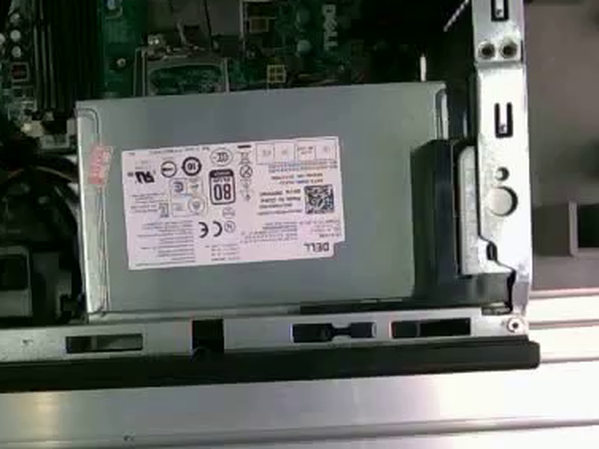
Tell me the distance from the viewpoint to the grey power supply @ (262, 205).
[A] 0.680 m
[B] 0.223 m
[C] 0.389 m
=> [B]
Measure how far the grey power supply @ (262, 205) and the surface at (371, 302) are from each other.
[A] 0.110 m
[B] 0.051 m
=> [B]
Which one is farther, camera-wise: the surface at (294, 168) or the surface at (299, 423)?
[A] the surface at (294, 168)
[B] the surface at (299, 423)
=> [B]
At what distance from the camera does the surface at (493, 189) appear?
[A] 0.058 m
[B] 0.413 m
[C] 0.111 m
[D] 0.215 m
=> [D]
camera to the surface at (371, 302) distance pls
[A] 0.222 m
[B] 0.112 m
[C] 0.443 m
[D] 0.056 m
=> [A]
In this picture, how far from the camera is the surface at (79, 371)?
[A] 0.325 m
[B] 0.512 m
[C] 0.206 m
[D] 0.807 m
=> [C]
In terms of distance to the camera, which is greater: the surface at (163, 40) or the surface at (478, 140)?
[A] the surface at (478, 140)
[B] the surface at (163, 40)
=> [B]
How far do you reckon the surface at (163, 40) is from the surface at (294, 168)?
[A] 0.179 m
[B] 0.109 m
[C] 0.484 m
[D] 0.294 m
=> [A]
